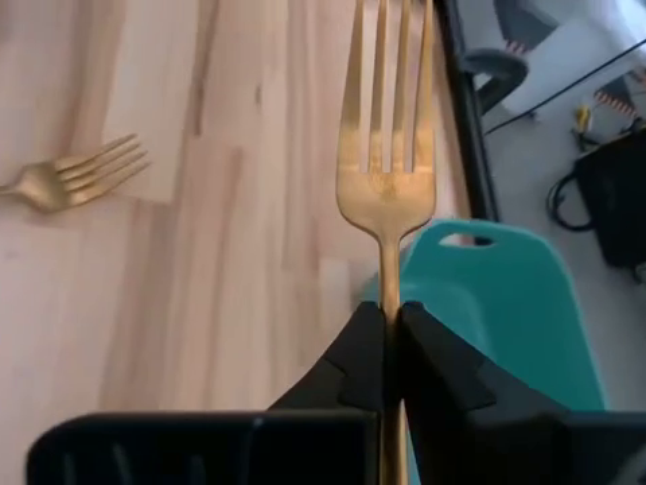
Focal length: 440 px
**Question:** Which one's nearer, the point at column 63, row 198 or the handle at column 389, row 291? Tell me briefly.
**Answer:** The handle at column 389, row 291 sits closer.

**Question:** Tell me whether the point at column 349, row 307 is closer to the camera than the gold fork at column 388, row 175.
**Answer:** No.

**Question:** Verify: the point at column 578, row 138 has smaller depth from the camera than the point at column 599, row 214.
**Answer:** No.

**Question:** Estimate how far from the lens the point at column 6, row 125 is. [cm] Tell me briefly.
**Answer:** Somewhere near 23.6 cm.

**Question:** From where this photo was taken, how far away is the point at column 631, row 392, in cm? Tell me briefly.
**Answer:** About 174.8 cm from the camera.

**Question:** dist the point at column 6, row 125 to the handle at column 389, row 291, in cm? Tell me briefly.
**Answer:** Close to 23.2 cm.

